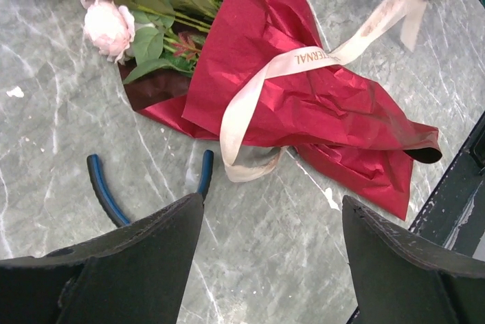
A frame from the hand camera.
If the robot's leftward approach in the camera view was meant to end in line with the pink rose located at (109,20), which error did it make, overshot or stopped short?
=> stopped short
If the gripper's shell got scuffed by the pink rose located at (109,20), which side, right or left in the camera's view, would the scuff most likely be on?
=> left
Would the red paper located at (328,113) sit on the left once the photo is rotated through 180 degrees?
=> yes
